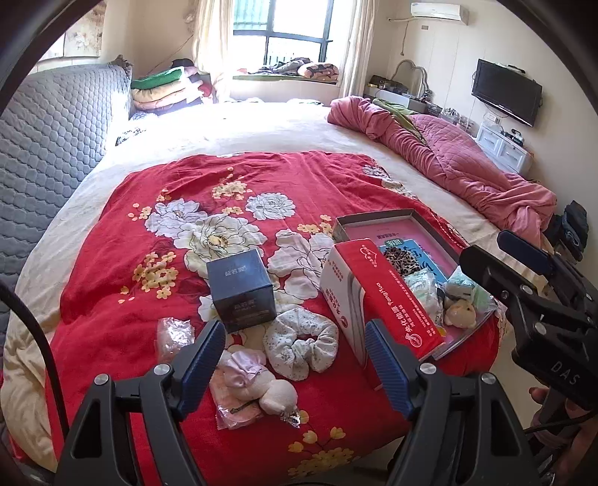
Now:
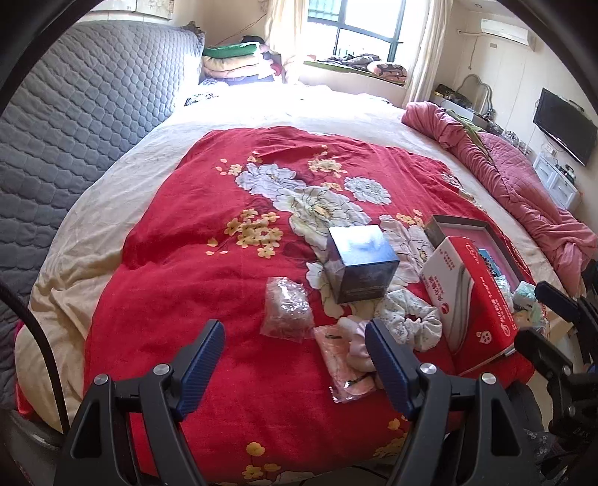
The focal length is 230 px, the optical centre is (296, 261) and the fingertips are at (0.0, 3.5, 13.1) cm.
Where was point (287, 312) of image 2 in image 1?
[168, 350]
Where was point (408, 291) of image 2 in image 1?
[302, 309]
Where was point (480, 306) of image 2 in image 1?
[375, 318]
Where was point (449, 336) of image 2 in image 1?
[354, 350]
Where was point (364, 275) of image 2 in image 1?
[239, 305]
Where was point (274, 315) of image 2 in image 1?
[160, 354]
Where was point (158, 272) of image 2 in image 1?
[84, 325]
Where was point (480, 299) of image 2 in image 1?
[374, 310]
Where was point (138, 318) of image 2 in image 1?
[74, 367]
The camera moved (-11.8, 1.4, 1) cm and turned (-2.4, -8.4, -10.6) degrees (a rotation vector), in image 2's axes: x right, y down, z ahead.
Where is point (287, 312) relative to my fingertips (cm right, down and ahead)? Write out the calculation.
In image 1: (168, 350)
Lens distortion: too large to triangulate
Depth ≈ 23.4 cm
Right of the camera = (x − centre x) × depth / focal length = (287 − 296) × 23.4 / 230 = -0.9 cm
Down from the camera = (y − centre y) × depth / focal length = (312 − 261) × 23.4 / 230 = 5.2 cm
From the fingertips = (right, down, depth) − fingertips = (-0.9, 5.2, 23.4) − (0.0, 3.5, 13.1) = (-0.9, 1.7, 10.3) cm
Is that point where the fingertips would close? no
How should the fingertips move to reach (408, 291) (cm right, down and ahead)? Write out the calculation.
In image 1: (302, 309)
Lens distortion: too large to triangulate
Depth ≈ 29.9 cm
Right of the camera ≈ 16.0 cm
Down from the camera ≈ 4.3 cm
From the fingertips = (right, down, depth) − fingertips = (16.0, 4.3, 29.9) − (0.0, 3.5, 13.1) = (16.0, 0.8, 16.8) cm
Is that point where the fingertips would close? no
